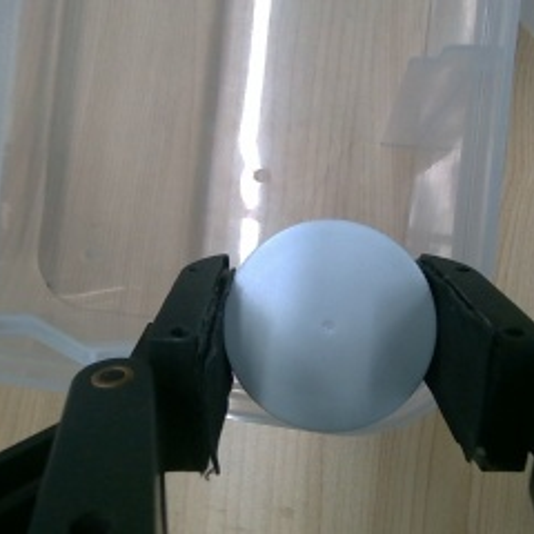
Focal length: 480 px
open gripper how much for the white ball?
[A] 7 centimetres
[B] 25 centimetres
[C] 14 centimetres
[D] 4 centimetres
D
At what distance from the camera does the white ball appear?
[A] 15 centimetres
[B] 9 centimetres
B
